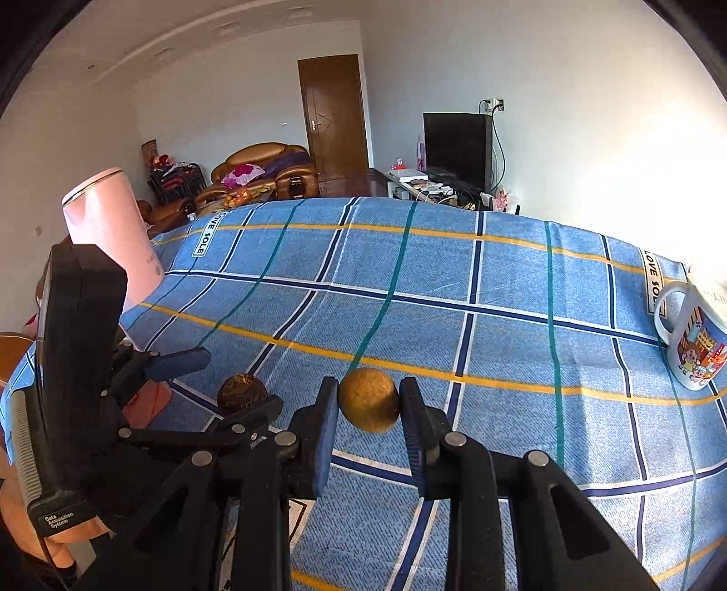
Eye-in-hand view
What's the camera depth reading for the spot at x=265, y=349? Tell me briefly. Roughly 229 mm.
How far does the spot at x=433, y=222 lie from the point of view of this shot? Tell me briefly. Around 283 mm.
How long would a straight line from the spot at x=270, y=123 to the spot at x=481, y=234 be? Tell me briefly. ~4179 mm
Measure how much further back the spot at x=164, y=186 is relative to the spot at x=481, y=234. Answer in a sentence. It's 2490 mm farther away.
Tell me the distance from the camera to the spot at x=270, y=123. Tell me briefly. Depth: 3151 mm.
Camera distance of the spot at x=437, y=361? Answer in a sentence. It's 203 mm away.
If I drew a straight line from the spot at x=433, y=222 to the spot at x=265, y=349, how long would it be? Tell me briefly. About 211 mm apart.
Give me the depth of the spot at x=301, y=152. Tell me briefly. 3080 mm, roughly.
